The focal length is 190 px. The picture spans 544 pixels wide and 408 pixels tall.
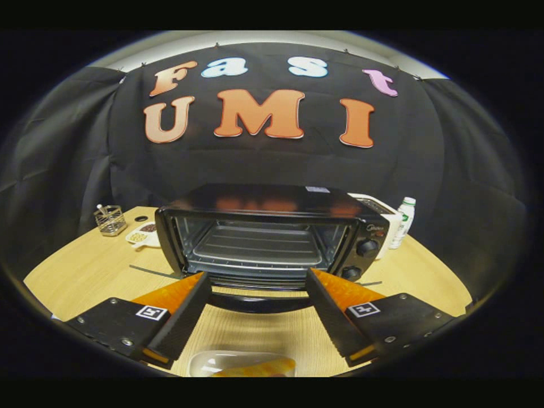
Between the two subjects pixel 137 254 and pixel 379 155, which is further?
pixel 379 155

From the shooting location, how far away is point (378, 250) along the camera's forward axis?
25.3 centimetres

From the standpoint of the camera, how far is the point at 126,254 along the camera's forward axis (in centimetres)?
36.2

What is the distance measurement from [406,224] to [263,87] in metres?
0.812

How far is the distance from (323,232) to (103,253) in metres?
0.582

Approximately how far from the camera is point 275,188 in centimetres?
41.5

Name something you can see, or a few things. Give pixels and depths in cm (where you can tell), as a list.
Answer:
- pale dish [207, 362]
- table [82, 272]
- bottle [406, 224]: 43.3 cm
- wire basket [110, 220]
- rack [255, 246]: 36.2 cm

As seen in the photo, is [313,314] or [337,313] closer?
[337,313]

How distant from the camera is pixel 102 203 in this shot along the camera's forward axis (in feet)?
2.417

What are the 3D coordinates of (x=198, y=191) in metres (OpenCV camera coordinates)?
(-0.149, -0.030, 0.358)

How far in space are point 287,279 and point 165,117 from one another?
0.947m

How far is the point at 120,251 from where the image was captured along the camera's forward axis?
0.369 m

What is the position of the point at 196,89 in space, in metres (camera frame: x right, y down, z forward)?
(-0.338, -0.630, 0.662)

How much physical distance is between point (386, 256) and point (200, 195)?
52.2cm

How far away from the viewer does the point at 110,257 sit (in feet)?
1.086

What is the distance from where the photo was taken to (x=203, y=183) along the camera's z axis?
82.9 centimetres

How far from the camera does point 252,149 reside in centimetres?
76.6

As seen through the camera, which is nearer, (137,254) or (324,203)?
(324,203)
